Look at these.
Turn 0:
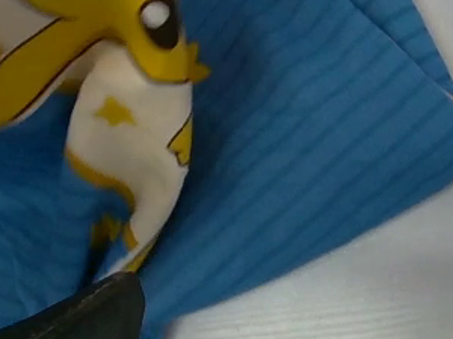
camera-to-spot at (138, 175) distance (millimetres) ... 242
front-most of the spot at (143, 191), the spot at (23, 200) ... spot at (143, 191)
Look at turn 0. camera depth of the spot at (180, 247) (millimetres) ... 259
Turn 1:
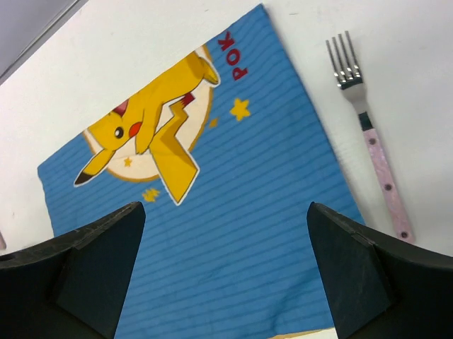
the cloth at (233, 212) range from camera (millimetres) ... 336
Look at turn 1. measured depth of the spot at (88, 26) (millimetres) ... 479
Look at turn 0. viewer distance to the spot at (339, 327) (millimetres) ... 278
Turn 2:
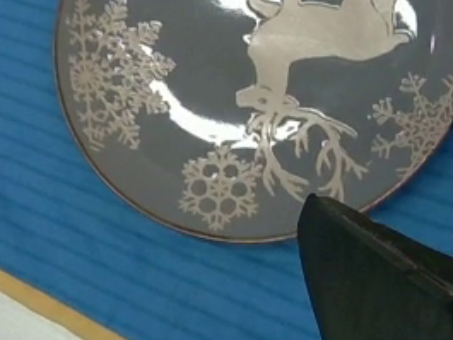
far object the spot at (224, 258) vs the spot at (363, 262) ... spot at (224, 258)
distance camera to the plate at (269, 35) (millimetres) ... 355
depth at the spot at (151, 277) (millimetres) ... 362
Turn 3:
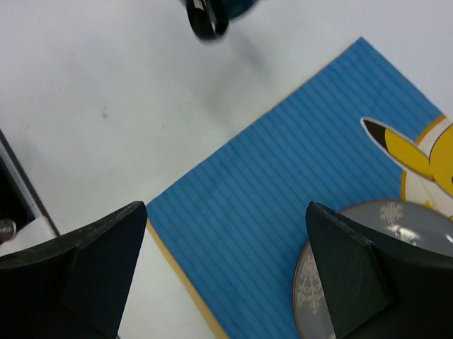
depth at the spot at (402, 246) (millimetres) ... 84
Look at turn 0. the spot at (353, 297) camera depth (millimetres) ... 275
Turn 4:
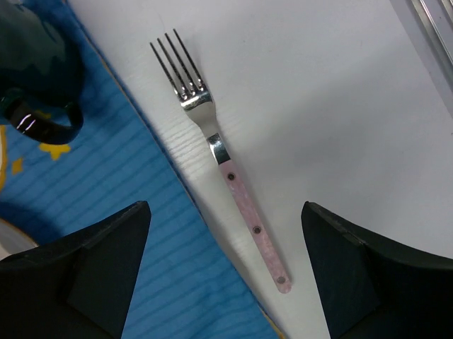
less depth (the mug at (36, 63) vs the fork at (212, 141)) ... mug
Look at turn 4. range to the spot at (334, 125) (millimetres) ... 205
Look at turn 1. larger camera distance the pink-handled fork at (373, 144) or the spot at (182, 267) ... spot at (182, 267)
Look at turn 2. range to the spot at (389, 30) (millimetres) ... 338
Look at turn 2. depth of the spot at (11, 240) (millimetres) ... 381
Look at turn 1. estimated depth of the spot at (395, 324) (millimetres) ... 71
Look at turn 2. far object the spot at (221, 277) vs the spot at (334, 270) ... spot at (221, 277)
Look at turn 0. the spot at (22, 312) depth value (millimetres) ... 305
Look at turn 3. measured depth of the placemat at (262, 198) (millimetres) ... 338
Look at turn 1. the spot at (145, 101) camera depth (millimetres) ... 408
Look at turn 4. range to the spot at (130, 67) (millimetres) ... 214
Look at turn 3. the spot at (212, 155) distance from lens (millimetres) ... 346
